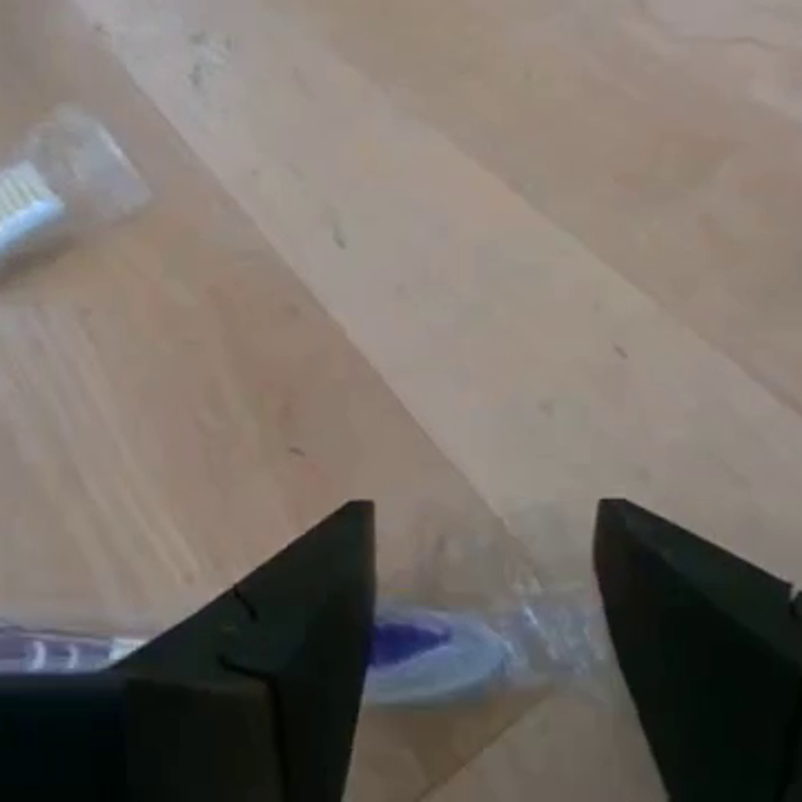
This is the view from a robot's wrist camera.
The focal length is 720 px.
### The toothbrush at pixel (7, 210) within 33 centimetres of the fingers' ends? Format: JSON
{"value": true}

